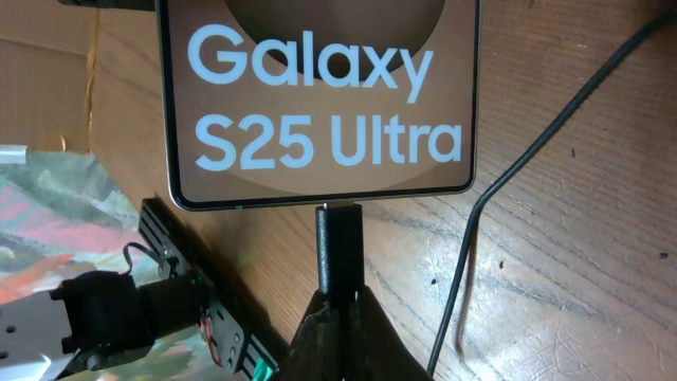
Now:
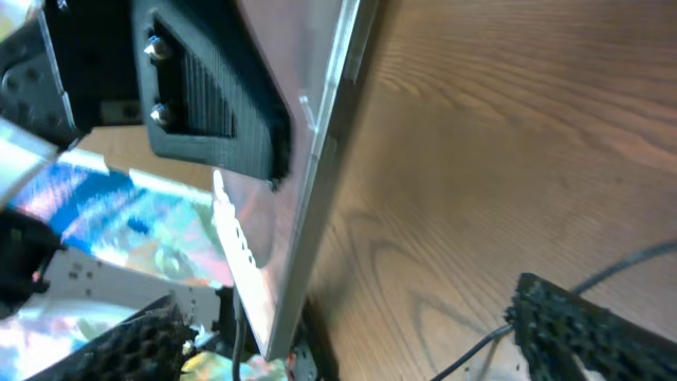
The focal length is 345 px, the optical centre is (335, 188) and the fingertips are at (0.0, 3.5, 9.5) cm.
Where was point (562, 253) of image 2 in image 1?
[536, 102]
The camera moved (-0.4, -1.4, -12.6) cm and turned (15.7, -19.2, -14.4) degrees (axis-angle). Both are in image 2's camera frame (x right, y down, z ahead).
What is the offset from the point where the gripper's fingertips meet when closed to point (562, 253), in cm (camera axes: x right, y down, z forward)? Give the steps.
Same point in image 1: (536, 102)
Lens distortion: small
With the camera's turn undone = (536, 102) rotated by (-15.7, 19.2, 14.4) degrees = (741, 273)
Shift in x = 741 − 562 = 179 px
Pixels from centre = 741 − 335 = 406 px
Depth = (focal length × move right − pixels from centre × move ahead) / shift = (345 × (-0.4) − 406 × (-12.6)) / 179 = (-138 − (-5115.6)) / 179 = 4977.6 / 179 = 27.8 cm
Right of the camera ≈ 18.5 cm
Down from the camera ≈ 5.3 cm
From the fingertips = (right, down, depth) − fingertips = (18.5, 5.3, 27.8) − (0.0, 3.5, 9.5) = (18.5, 1.8, 18.3) cm
If I closed now, would that point be between the fingertips? no
